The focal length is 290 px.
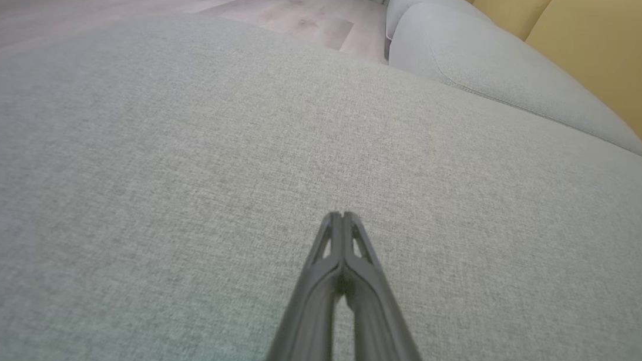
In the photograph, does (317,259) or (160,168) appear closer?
(317,259)

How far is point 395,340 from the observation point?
5.7 centimetres

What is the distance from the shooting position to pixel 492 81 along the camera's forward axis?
1.869 ft

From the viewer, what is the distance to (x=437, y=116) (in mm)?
271

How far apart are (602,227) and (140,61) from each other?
0.38 m

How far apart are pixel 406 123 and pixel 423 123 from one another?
0.02 m

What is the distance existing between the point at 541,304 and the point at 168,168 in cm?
21.2

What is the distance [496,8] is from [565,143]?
6.590 ft

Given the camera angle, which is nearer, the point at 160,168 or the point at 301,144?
the point at 160,168

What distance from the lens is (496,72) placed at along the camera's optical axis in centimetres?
59.8

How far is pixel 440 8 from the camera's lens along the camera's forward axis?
1.22 m

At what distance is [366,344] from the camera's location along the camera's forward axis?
61 mm

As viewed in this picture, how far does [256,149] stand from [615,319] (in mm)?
231

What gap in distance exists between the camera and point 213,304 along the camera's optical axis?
11.5 cm

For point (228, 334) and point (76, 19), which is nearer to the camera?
point (228, 334)

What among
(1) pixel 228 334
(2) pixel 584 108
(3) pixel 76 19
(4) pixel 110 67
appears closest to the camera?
(1) pixel 228 334

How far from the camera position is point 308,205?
15.8 centimetres

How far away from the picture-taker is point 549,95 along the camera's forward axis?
580 millimetres

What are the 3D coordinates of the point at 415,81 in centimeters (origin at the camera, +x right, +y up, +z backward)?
(11.5, 12.1, -35.1)

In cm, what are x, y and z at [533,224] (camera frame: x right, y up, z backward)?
(14.3, -2.9, -18.1)

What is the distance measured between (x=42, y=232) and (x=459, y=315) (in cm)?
18.8

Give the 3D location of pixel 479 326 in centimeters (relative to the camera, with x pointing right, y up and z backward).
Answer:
(7.5, -6.9, -12.7)

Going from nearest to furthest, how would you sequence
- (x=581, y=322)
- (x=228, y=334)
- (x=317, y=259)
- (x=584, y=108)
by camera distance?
(x=317, y=259) → (x=228, y=334) → (x=581, y=322) → (x=584, y=108)
